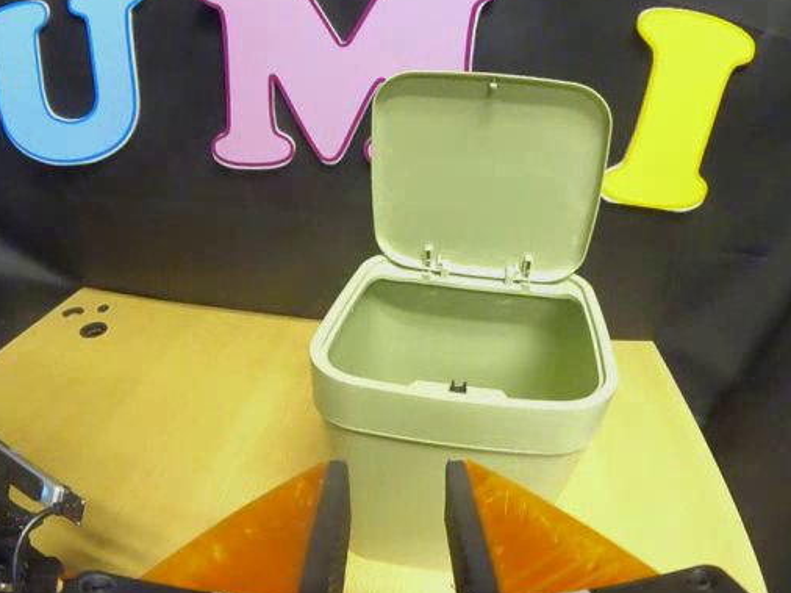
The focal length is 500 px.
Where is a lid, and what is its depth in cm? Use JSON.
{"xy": [486, 140], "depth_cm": 37.7}
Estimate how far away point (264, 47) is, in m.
0.526
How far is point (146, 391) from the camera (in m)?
0.609
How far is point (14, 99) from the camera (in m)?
0.558
